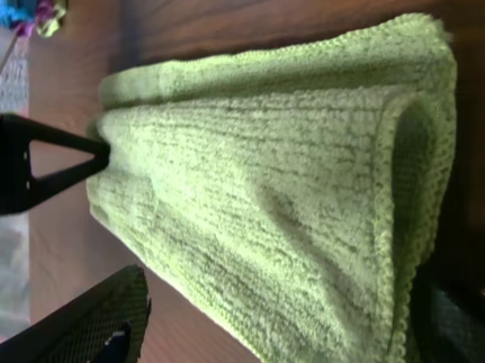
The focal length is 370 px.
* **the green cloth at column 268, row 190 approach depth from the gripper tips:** 2.1 cm.
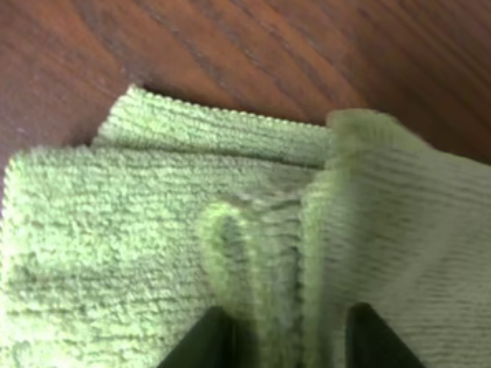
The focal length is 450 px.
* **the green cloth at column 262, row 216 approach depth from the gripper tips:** 2.6 cm.
